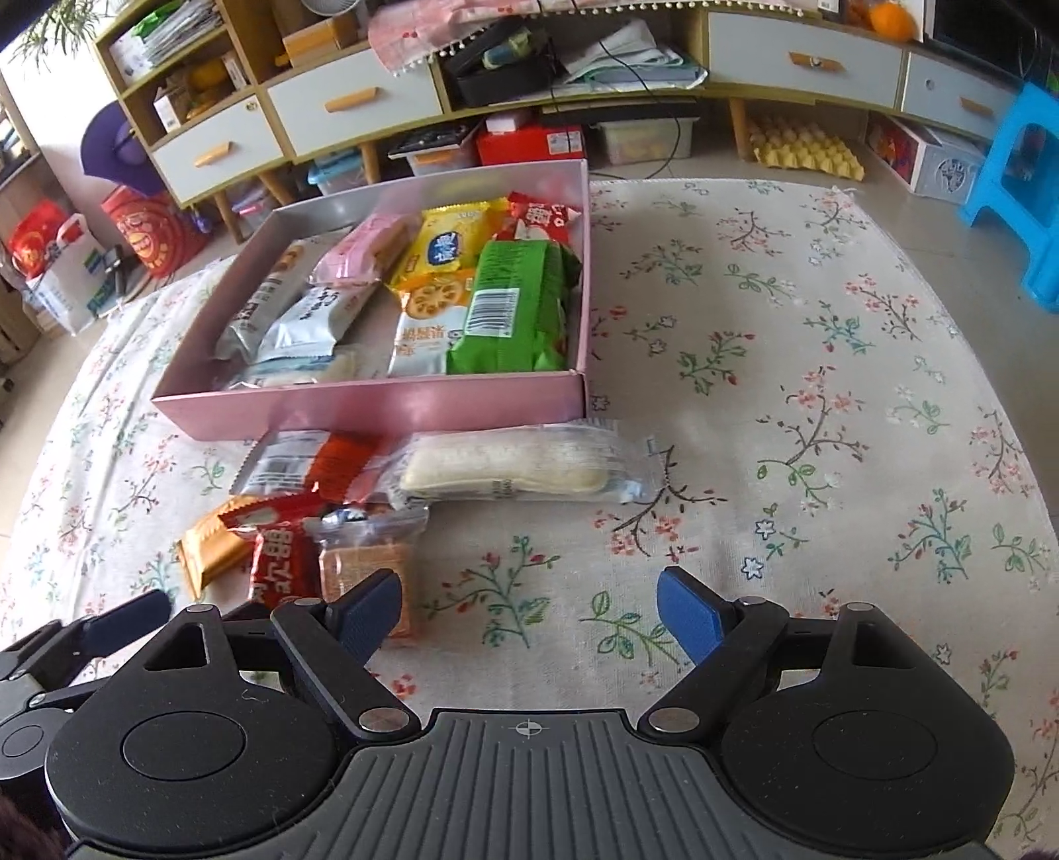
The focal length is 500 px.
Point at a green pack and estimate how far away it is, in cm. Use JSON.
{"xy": [516, 315], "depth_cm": 20.8}
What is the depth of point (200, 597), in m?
0.201
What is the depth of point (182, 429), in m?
0.252
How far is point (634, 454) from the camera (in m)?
0.198
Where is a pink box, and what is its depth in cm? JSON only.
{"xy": [391, 407], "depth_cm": 21.4}
